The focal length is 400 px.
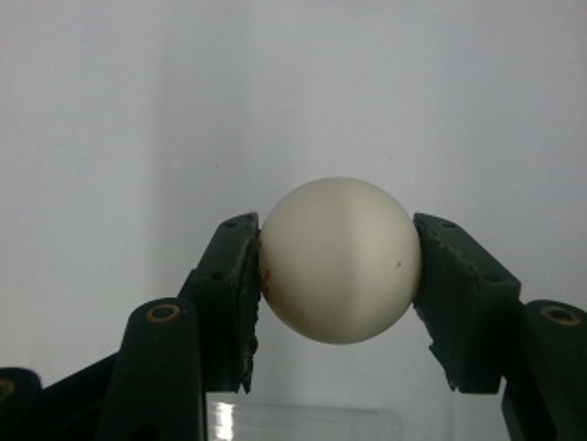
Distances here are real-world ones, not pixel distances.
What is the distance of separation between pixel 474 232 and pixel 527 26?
0.141 metres

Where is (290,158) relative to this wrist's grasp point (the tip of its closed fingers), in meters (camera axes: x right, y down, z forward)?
(-0.014, -0.053, 0.180)

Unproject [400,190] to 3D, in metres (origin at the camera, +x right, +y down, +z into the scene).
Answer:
(0.075, -0.021, 0.277)

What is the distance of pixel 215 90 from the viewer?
306mm

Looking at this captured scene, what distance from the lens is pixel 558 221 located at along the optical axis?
256mm

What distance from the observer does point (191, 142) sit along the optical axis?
0.310 m

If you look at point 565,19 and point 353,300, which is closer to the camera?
point 353,300

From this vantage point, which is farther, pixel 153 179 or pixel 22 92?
pixel 22 92

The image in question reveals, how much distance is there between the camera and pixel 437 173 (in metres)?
0.272

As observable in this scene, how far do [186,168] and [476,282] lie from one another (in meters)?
0.275

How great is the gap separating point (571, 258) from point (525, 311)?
0.236 m

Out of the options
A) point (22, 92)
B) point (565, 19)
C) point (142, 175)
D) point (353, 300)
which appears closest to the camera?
point (353, 300)

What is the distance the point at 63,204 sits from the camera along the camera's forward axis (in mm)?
333

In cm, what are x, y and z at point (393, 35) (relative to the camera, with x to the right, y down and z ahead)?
(7.1, -13.0, 27.9)

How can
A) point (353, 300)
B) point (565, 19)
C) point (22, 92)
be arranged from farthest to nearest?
point (22, 92), point (565, 19), point (353, 300)

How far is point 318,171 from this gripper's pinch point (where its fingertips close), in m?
0.181

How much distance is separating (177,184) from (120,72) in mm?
105

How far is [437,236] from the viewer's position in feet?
0.268

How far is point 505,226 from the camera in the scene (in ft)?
0.861

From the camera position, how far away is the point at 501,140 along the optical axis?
0.863 ft

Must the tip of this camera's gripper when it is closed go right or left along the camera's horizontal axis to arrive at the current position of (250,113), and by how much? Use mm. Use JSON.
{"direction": "left", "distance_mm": 44}

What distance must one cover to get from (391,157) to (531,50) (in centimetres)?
11.4

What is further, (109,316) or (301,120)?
(109,316)

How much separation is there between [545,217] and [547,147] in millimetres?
46

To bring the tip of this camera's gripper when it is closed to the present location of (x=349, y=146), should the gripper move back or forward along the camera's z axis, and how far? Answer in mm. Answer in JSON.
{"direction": "forward", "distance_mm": 171}

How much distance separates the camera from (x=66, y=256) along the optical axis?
33.2 cm

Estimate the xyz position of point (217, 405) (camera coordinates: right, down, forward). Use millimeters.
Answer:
(-57, 140, 302)
